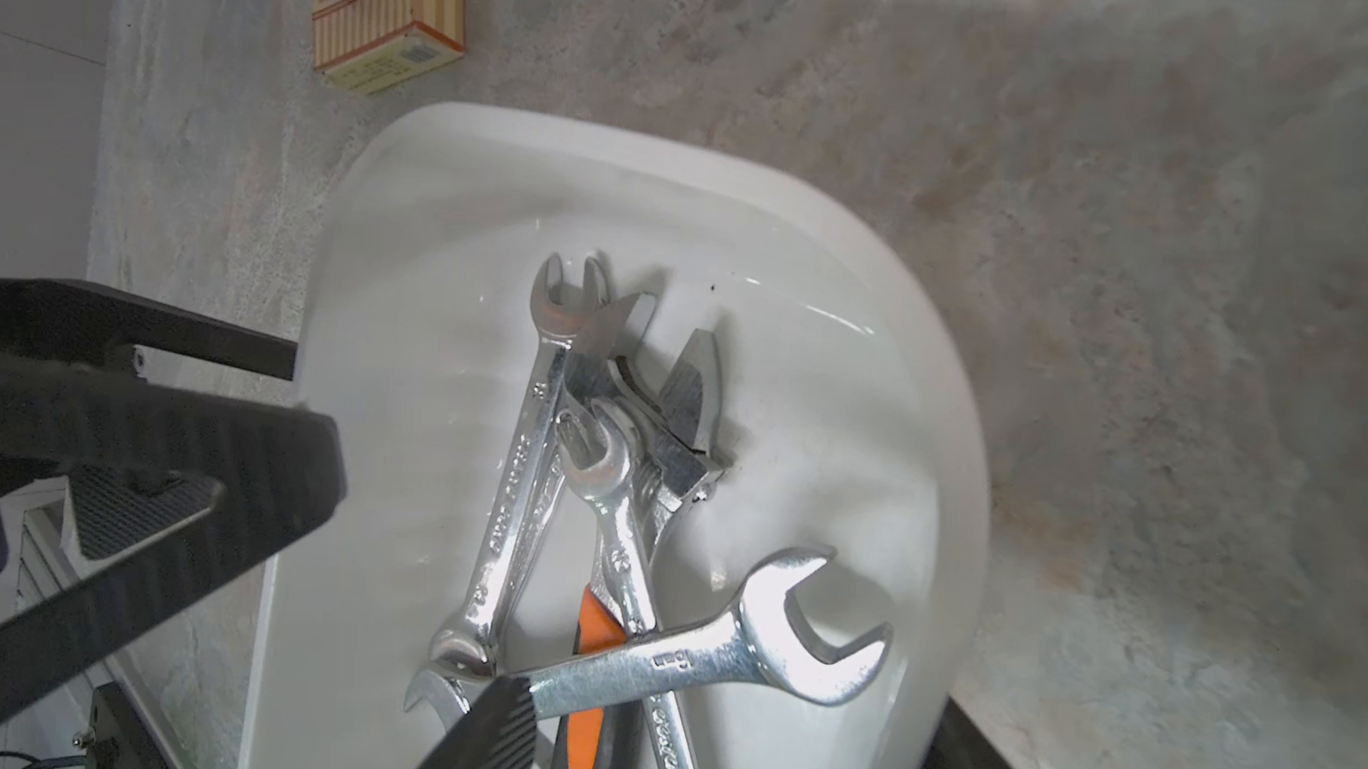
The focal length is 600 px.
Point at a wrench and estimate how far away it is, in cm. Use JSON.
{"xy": [603, 325], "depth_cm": 16.6}
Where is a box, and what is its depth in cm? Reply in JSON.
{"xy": [389, 29], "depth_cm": 21.7}
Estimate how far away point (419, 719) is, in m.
0.196
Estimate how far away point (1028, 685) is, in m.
0.131
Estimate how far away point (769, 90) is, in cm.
16.3
